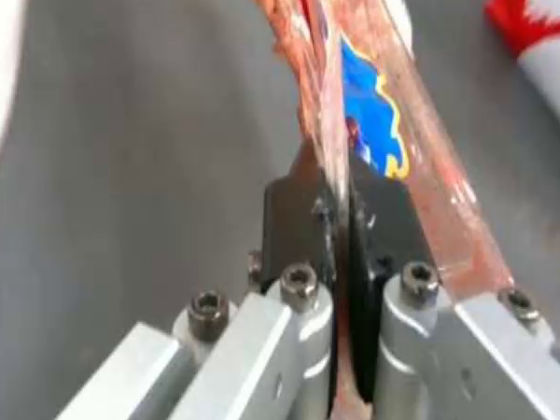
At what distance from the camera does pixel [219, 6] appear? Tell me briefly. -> The range from the camera to pixel [219, 6] is 27.0cm.
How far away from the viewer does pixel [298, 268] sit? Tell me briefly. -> Judging by eye, pixel [298, 268] is 9.9cm from the camera.
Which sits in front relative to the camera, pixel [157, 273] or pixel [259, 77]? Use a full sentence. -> Comparing pixel [157, 273] with pixel [259, 77], the nearer to the camera is pixel [157, 273].
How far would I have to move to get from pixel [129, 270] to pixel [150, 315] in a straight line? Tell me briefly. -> Taking depth into account, pixel [129, 270] and pixel [150, 315] are 1.6cm apart.
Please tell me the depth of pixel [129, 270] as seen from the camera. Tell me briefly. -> The picture puts pixel [129, 270] at a depth of 17.5cm.
